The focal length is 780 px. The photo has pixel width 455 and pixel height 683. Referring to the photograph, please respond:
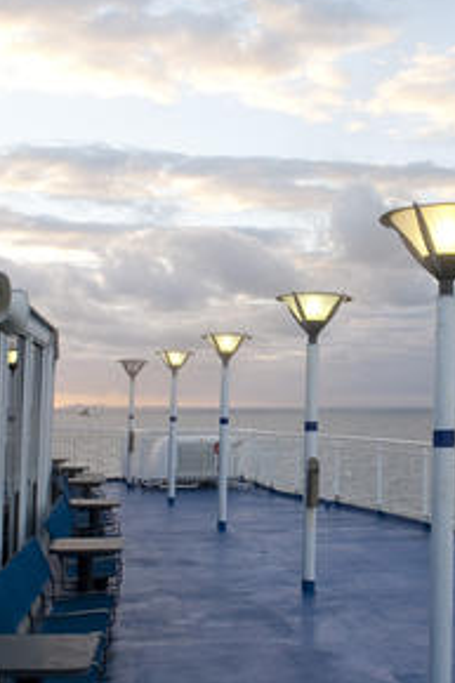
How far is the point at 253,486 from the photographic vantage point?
55.7 feet

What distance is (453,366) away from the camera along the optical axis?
175 inches

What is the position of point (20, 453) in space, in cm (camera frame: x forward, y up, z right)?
(795, -111, -197)

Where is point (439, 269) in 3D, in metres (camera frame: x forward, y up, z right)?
(4.48, 0.42, 1.26)

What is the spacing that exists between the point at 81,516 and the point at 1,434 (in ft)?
16.6

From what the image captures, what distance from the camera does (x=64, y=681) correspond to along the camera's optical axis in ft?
13.1

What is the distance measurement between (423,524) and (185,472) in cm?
722

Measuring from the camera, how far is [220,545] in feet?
33.5

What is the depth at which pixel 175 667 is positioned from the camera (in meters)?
5.44

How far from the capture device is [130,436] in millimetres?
17204

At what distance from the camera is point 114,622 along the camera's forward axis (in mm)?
6578

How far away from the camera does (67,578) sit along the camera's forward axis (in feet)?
26.6

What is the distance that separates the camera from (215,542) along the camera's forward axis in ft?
34.1

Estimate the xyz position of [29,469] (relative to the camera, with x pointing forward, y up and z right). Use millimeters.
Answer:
(8821, -1414, -2091)

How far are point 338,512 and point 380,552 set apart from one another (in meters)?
3.75
